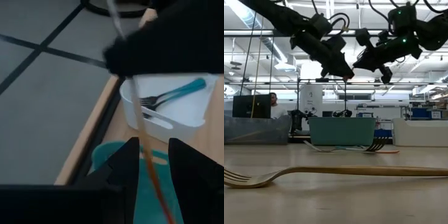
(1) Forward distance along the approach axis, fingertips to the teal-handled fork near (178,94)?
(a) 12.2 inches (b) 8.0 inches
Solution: a
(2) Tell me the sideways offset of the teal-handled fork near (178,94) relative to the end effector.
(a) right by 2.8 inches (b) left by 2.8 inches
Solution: a
